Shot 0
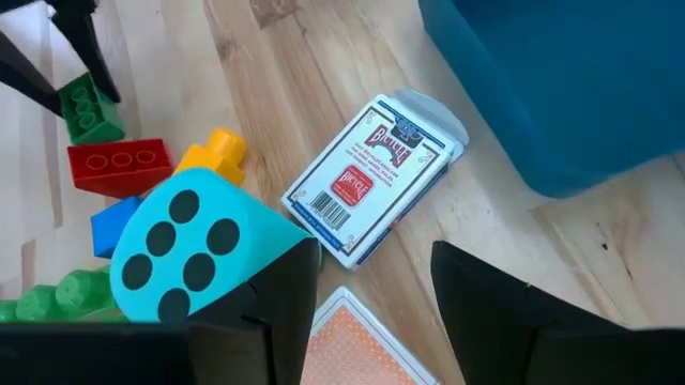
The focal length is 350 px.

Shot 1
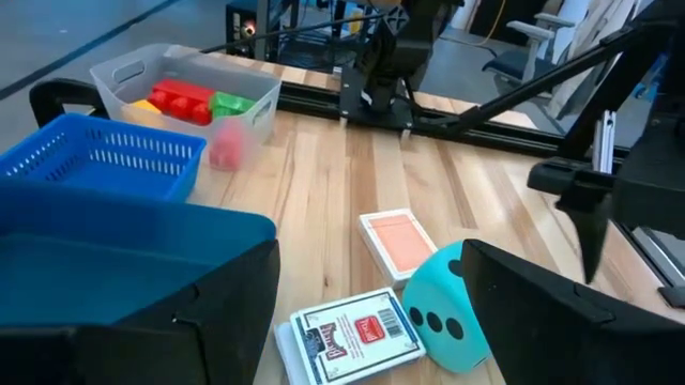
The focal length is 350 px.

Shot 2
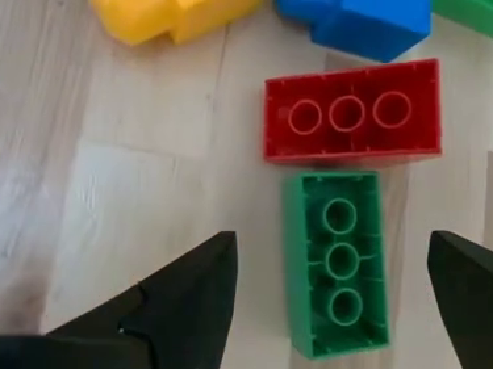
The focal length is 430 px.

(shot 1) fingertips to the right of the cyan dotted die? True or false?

False.

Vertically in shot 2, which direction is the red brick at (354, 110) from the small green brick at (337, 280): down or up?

up

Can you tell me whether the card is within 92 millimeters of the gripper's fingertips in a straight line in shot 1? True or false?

False.

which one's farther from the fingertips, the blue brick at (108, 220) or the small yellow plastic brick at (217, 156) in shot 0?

blue brick

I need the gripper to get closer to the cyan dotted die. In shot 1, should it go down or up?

down

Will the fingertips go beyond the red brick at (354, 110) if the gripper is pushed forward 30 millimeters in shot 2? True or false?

False.

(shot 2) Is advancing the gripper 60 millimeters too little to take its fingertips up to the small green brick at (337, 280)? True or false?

False.

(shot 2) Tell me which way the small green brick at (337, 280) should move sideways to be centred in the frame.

left

